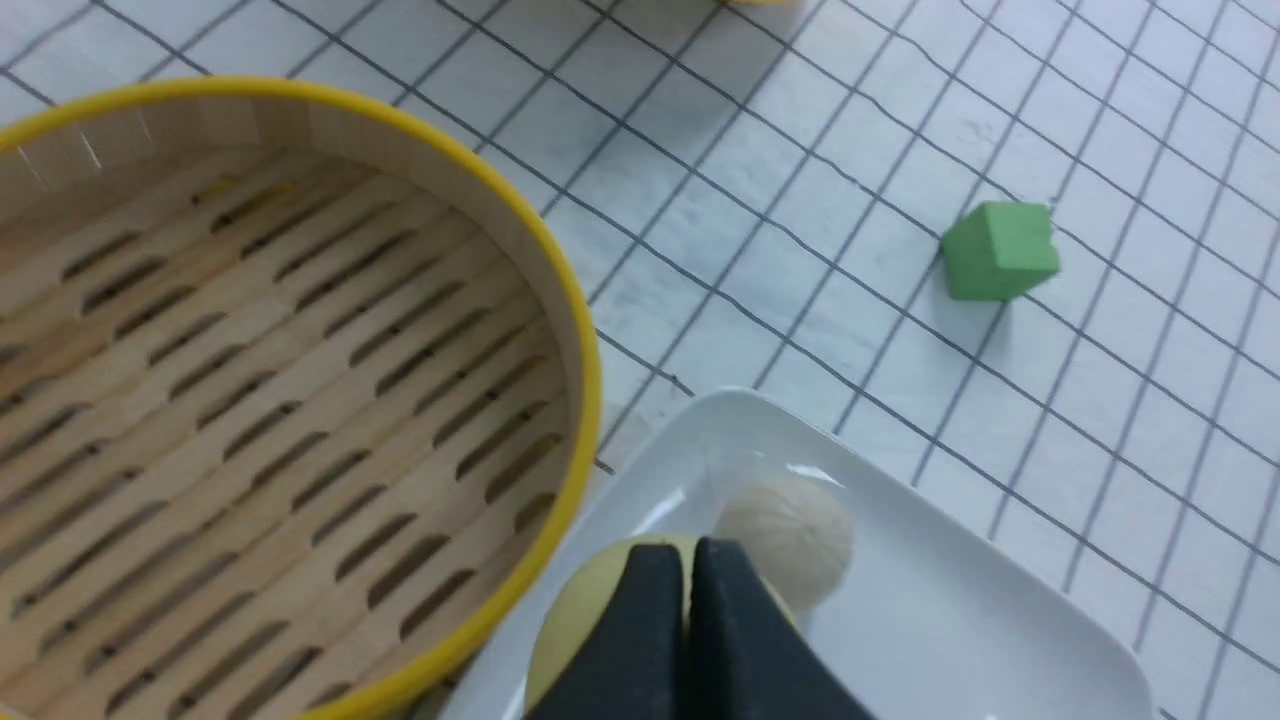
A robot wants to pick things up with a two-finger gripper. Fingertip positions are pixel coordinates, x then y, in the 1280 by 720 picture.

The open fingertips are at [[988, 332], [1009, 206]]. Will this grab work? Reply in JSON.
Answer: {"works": true}

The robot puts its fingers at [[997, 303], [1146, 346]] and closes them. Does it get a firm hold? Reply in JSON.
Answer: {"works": false, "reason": "finger_hits_object"}

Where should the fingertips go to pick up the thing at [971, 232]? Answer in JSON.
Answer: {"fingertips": [[916, 222], [1056, 295]]}

